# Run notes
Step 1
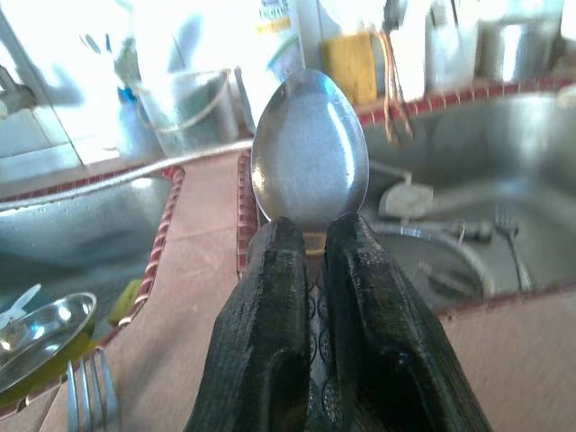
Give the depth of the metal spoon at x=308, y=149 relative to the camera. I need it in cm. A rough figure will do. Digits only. 12
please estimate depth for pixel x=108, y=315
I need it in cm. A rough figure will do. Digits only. 42
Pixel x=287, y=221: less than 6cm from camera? no
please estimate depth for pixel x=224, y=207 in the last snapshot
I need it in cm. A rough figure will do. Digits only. 32
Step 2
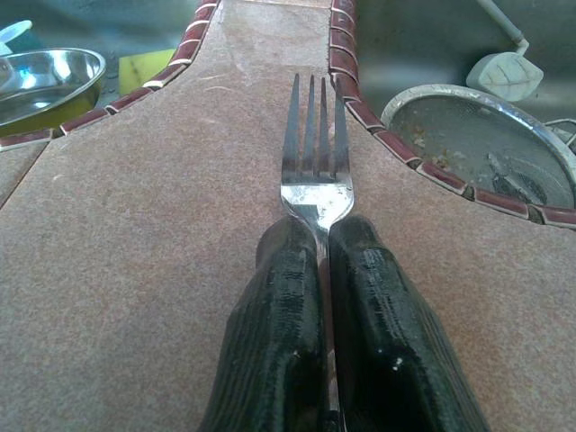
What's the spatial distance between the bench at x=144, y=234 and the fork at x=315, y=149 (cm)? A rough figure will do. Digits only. 6
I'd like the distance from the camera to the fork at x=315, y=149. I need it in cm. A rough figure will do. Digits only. 13
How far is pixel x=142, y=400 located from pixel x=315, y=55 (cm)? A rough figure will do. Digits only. 15
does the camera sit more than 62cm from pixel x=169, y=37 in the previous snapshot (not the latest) no
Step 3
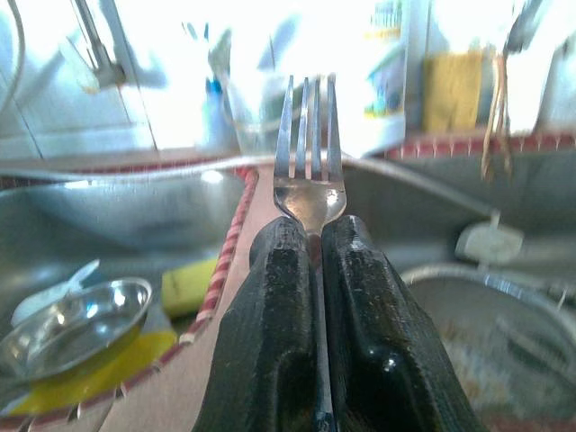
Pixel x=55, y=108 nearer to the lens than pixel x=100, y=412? no
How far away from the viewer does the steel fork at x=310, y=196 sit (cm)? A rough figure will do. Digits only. 12
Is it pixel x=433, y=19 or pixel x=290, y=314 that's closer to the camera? pixel x=290, y=314
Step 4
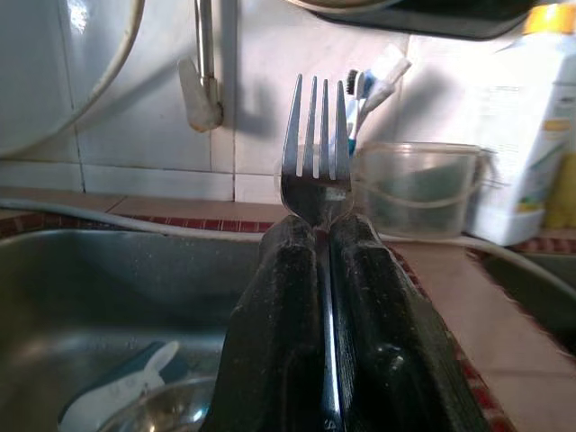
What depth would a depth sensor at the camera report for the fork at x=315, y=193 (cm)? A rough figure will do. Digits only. 11
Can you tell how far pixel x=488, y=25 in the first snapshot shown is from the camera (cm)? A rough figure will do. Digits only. 45
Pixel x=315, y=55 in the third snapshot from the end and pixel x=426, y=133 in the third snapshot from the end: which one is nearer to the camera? pixel x=315, y=55 in the third snapshot from the end
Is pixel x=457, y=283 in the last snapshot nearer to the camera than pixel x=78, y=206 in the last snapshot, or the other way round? pixel x=457, y=283 in the last snapshot
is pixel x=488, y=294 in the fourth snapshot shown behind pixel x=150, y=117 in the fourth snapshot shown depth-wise no
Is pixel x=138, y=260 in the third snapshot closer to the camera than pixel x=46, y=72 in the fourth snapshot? no
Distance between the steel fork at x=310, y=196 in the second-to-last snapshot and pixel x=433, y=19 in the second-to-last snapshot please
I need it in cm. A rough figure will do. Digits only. 40
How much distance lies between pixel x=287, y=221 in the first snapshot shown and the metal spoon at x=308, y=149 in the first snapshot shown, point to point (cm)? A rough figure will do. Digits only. 3
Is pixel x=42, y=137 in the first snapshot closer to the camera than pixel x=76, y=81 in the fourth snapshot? no
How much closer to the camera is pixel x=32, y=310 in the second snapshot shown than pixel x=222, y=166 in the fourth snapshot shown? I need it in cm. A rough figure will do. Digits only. 35
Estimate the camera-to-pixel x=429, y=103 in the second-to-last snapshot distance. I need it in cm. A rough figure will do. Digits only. 43
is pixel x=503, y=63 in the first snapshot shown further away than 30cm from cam yes
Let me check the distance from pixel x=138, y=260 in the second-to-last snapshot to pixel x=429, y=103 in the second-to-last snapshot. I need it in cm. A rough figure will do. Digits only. 44
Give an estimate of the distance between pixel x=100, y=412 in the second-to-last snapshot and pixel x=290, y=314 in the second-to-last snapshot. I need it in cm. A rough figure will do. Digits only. 16
